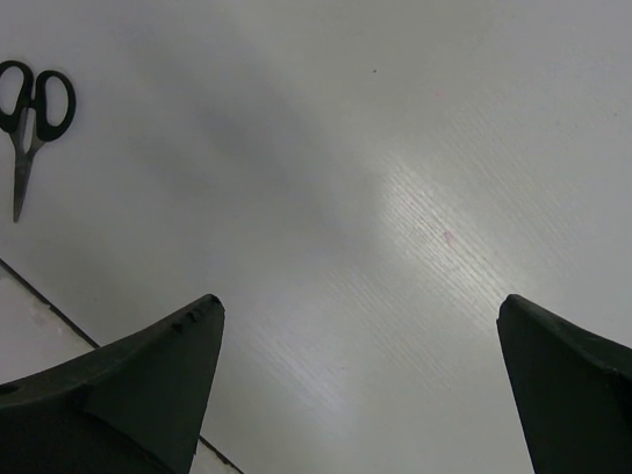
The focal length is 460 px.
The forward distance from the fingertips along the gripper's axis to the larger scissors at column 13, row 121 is 8 inches.
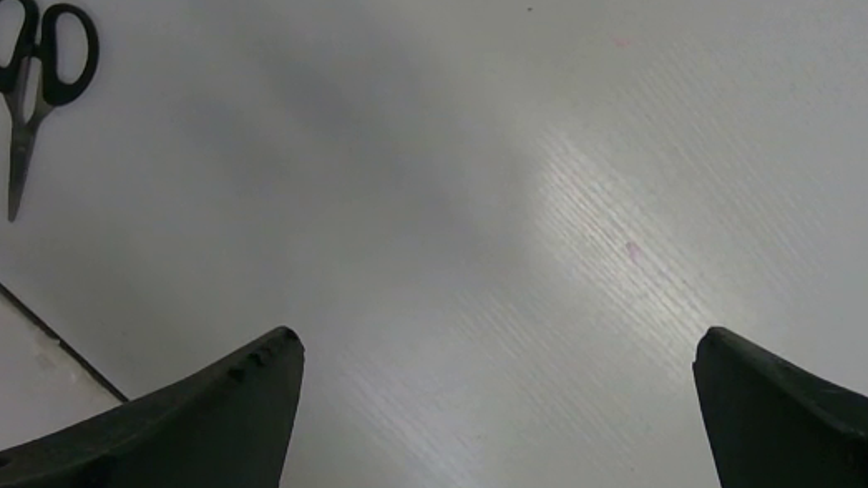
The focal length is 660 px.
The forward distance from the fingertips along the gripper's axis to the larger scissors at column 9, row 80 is 8 inches.
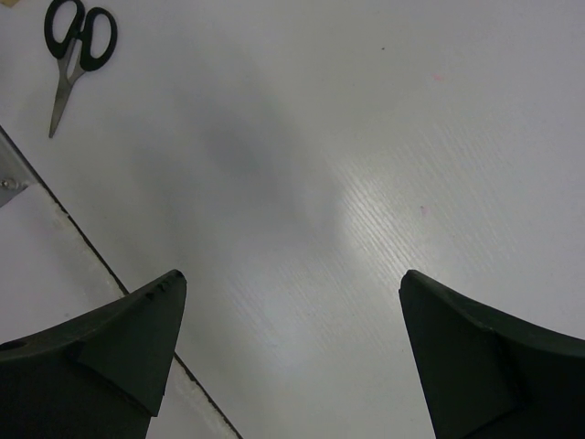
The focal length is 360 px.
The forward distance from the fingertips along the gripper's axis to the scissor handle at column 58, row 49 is 9 inches.
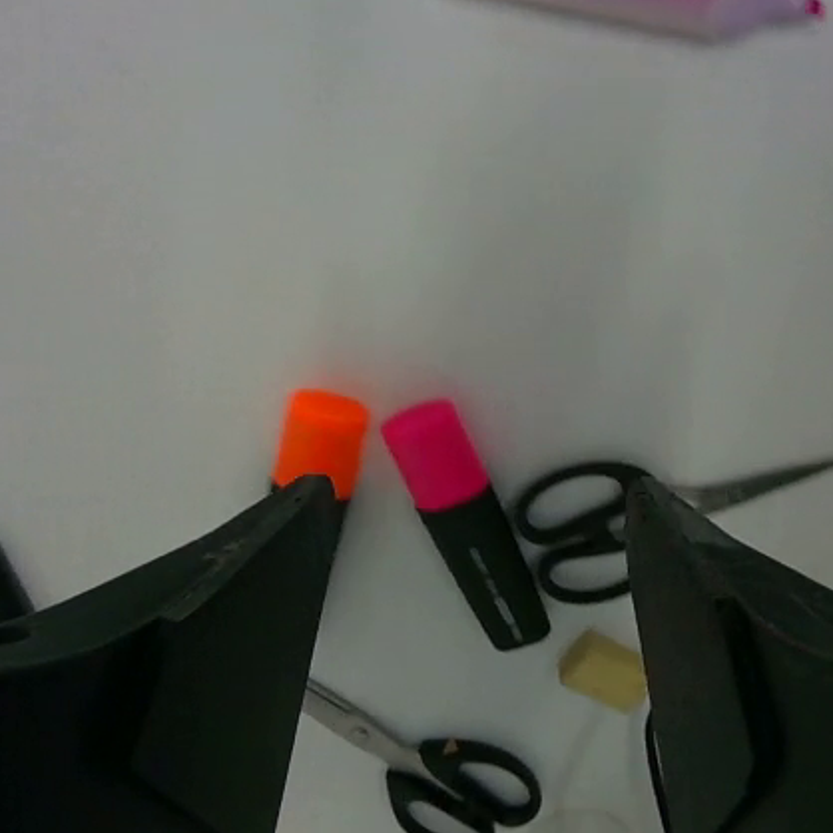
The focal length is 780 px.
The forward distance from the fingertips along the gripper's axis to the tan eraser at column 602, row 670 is 1 inch.
